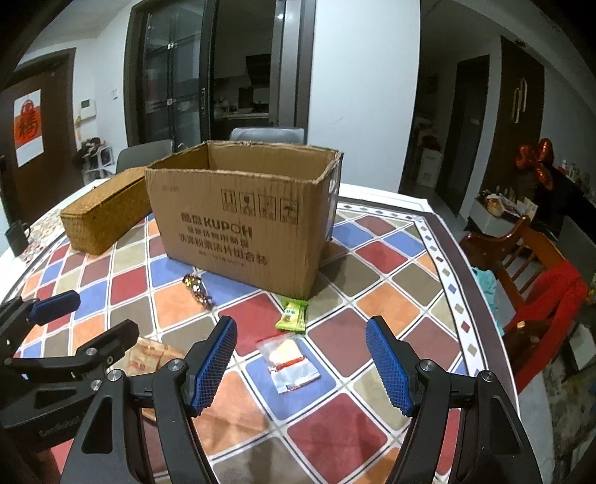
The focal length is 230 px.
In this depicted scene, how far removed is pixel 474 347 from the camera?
0.710ft

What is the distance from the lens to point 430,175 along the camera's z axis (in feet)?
9.53

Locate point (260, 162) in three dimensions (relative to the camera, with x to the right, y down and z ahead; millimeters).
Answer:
(-64, -147, 334)

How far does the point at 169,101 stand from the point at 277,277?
1.84 metres

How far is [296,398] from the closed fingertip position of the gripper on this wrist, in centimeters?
10.7

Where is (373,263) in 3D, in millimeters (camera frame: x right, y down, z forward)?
(111, 11, 343)

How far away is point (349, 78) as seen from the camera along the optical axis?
3.175ft

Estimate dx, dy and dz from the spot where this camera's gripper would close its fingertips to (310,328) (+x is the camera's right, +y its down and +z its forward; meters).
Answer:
(0.008, 0.043, 0.118)

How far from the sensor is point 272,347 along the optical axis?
0.21m

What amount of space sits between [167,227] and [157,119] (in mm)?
1834

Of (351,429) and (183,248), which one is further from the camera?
(183,248)

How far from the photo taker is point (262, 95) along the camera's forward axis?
9.712 feet

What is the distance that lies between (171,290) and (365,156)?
1283mm

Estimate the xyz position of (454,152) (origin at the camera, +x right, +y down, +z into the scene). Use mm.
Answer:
(2115, -1443, 2433)

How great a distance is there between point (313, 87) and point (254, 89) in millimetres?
2679

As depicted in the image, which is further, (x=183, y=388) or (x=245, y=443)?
(x=245, y=443)

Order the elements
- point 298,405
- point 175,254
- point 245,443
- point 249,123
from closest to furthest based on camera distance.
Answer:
1. point 245,443
2. point 298,405
3. point 175,254
4. point 249,123

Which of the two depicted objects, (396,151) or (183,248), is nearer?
(183,248)

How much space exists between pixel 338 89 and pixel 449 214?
209.5 centimetres

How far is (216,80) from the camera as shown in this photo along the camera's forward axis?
274.9cm

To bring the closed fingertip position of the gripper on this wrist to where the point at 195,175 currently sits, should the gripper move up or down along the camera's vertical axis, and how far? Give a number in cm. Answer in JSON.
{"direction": "up", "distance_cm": 12.0}

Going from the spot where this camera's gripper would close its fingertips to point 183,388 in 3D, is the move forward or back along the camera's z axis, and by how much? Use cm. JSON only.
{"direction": "back", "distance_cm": 6.4}

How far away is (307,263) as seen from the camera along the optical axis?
236 millimetres

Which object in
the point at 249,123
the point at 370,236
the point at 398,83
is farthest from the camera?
the point at 249,123

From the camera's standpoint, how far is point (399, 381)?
0.07 meters

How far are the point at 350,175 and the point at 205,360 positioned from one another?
1.40 m

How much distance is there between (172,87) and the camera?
118.6 centimetres
